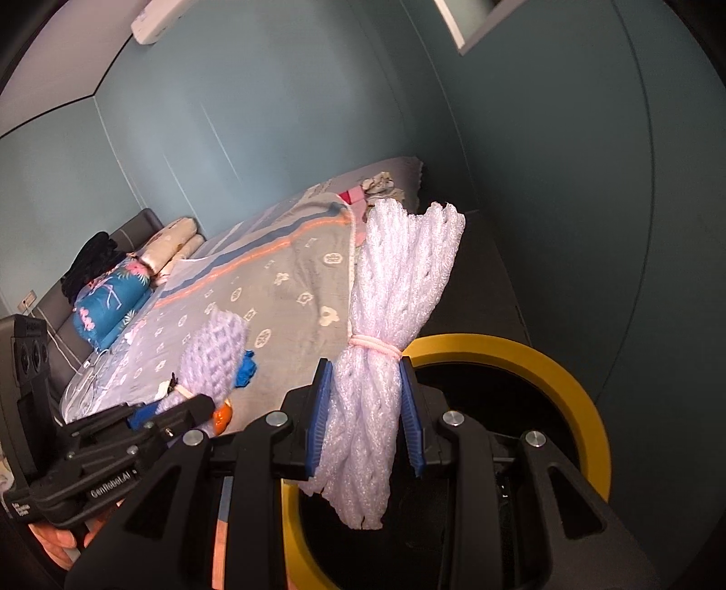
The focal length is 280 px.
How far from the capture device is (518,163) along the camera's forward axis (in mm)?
498

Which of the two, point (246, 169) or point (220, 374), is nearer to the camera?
point (220, 374)

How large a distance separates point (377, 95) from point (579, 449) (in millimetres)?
1674

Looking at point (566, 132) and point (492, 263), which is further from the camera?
point (492, 263)

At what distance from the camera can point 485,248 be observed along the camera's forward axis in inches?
49.49

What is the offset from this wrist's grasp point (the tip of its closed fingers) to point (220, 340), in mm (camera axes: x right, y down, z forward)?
(-101, -5, 44)

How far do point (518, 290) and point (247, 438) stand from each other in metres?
1.02

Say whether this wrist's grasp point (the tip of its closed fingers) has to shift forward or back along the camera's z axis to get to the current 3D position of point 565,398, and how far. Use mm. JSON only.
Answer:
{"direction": "forward", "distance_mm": 33}

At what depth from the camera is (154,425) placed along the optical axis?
11.1 cm

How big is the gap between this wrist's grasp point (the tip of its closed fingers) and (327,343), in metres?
0.30

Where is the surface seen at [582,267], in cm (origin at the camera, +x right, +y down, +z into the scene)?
(31.6, -4.0, 31.4)

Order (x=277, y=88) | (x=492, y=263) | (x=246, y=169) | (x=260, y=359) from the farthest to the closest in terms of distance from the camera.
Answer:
(x=246, y=169) → (x=277, y=88) → (x=492, y=263) → (x=260, y=359)

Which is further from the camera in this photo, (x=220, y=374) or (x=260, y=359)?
(x=260, y=359)

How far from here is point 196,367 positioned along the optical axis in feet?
0.53

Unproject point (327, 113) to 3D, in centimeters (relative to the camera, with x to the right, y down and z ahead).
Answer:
(-21.9, -106.0, 138.2)

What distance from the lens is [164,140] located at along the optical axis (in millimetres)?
1564

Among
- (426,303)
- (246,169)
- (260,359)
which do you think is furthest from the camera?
(246,169)

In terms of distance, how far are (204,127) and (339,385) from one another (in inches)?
85.63

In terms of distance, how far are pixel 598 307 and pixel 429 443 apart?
0.36 metres

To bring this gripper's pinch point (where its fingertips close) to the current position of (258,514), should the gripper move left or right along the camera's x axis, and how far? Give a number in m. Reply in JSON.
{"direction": "left", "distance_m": 0.024}

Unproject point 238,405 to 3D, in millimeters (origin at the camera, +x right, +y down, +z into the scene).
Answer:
(-204, 179, 392)

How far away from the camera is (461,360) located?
0.810 ft

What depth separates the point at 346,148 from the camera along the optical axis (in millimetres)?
1512

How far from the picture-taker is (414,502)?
0.23 metres

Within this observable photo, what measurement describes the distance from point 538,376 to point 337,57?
172.1 centimetres

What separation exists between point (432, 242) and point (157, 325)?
3.694ft

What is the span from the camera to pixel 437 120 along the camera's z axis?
4.282 ft
